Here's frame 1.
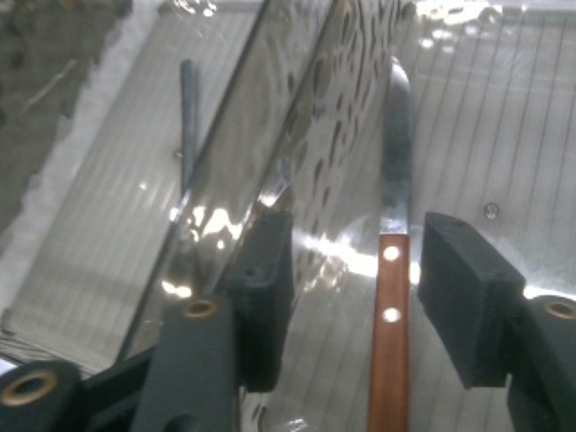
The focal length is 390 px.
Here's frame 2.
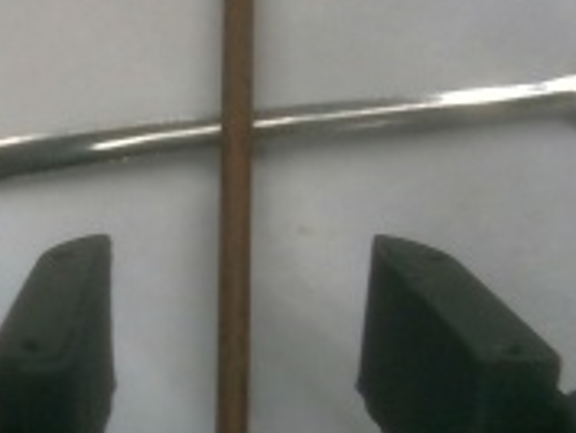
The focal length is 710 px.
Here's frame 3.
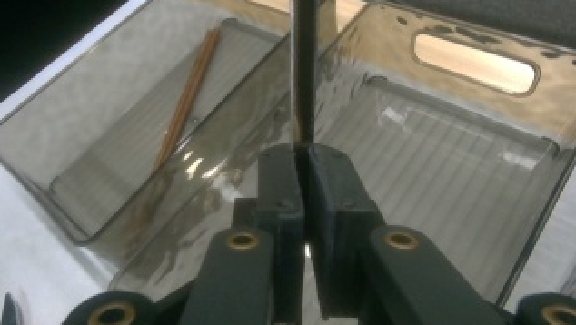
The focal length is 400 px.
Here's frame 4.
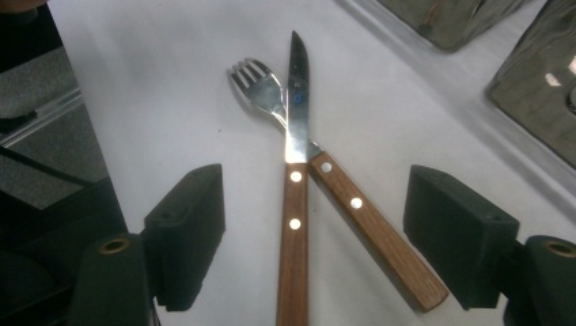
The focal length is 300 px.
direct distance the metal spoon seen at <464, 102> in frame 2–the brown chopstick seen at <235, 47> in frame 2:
5 cm
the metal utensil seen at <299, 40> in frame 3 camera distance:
9 cm
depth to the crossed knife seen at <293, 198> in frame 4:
16 cm
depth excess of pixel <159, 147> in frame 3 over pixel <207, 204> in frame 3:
11 cm
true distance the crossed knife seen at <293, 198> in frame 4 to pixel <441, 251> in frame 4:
9 cm
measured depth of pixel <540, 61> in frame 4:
14 cm
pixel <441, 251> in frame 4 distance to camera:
8 cm
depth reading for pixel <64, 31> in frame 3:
50 cm
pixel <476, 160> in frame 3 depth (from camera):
29 cm
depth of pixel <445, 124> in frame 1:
20 cm
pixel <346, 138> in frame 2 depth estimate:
15 cm
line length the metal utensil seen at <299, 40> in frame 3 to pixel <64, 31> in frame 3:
54 cm
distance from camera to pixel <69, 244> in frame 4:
26 cm
